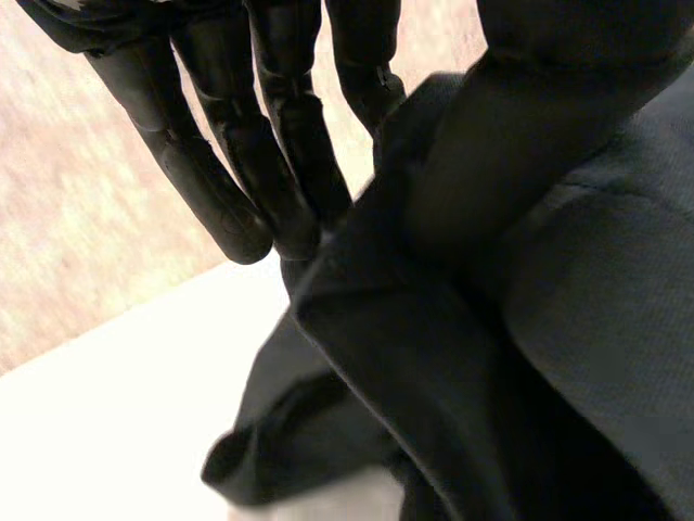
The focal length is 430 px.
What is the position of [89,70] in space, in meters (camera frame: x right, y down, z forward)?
(-0.330, -0.248, 0.538)

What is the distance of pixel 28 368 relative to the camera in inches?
20.85

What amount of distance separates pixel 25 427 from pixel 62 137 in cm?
34.7

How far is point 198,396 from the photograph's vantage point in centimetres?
34.3

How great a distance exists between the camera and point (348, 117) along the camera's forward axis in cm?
75.3

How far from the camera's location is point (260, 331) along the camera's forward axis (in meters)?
0.411

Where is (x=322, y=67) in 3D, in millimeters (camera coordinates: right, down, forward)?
(-43, -329, 711)

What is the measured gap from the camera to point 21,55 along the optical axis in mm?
500

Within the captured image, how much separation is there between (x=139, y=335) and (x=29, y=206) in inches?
8.52

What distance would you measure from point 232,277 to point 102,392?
0.226 metres

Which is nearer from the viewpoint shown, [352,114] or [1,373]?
[1,373]

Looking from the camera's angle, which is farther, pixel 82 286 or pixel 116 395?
pixel 82 286

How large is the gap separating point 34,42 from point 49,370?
392 mm

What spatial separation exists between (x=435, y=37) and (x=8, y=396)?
2.915 ft

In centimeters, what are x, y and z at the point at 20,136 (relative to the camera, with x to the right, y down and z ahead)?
(-39.7, -15.5, 51.1)

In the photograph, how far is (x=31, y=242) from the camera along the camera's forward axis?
533 mm

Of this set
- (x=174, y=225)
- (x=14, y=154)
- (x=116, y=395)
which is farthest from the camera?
(x=174, y=225)

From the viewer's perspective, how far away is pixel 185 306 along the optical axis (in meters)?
0.543

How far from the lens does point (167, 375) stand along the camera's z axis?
1.298 ft

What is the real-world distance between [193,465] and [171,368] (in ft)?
0.490

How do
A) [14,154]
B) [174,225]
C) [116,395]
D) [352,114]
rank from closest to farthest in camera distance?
[116,395], [14,154], [174,225], [352,114]

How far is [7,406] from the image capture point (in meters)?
0.452

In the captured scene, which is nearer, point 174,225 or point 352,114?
point 174,225
